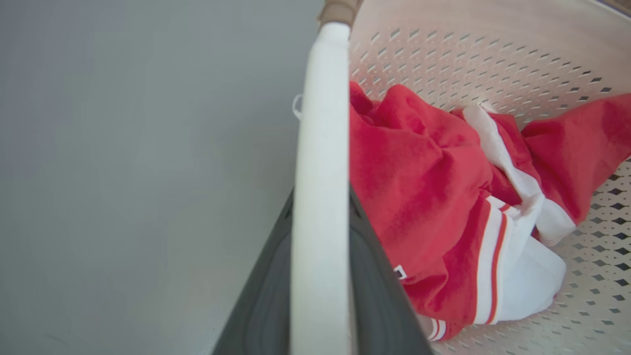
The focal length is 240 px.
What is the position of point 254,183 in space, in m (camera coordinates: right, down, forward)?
(-0.059, 0.013, 0.238)

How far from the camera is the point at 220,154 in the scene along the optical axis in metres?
0.240

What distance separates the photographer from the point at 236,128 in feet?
0.802

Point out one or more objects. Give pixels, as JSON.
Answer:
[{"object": "white loop handle", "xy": [323, 99]}]

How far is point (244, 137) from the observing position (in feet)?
0.801

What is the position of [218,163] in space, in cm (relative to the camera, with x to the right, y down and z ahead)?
(-9.5, -0.6, 23.8)

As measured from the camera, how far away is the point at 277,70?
25.5 cm

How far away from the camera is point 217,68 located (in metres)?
0.248

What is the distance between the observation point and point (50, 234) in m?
0.197

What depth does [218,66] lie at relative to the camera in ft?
0.815

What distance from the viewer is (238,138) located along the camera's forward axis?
24.4 cm

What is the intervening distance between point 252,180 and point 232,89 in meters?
0.097
